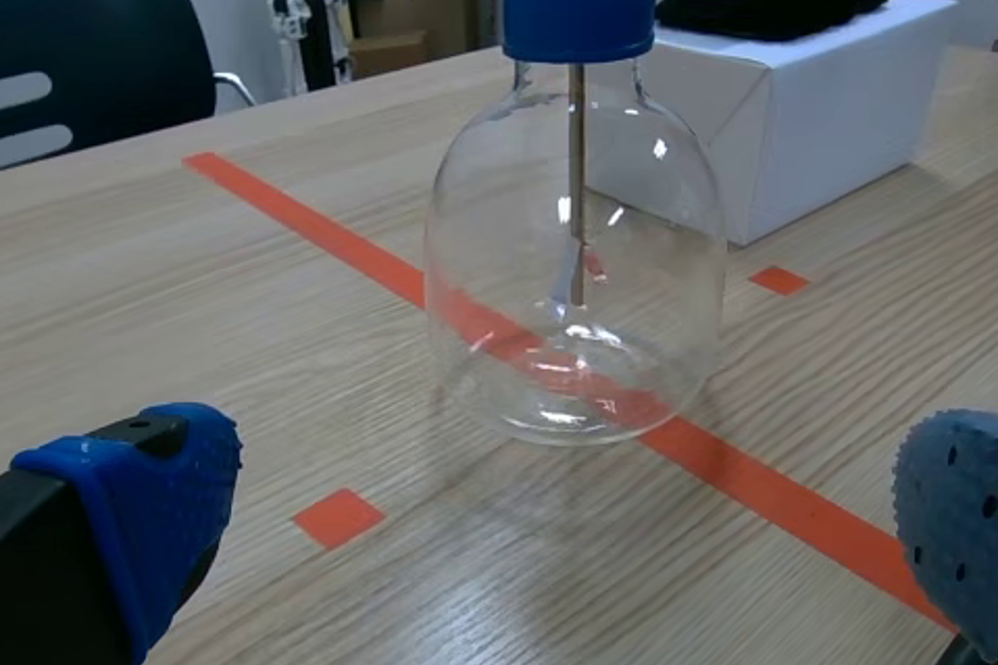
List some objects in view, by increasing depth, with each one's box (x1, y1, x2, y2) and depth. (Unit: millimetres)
- clear glass bottle: [425, 58, 727, 444], 217 mm
- cardboard box: [350, 29, 429, 79], 2282 mm

